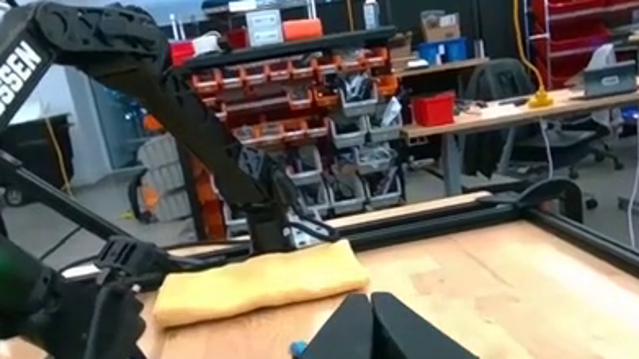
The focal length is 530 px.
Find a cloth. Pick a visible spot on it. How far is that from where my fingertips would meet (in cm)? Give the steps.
Where the fingertips would meet: pixel (367, 315), depth ≈ 10.9 cm
Cloth: pixel (319, 271), depth ≈ 63.7 cm
Forward = object depth − fingertip depth = 63.7 − 10.9 = 52.8 cm
Right of the fingertips ≈ -0.7 cm
Down from the fingertips ≈ 3.8 cm
Straight-line distance = √(forward² + right² + down²) = √(52.8² + (-0.7)² + 3.8²) = 52.9 cm
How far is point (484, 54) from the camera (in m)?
4.231
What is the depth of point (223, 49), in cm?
227.4
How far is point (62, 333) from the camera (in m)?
0.416
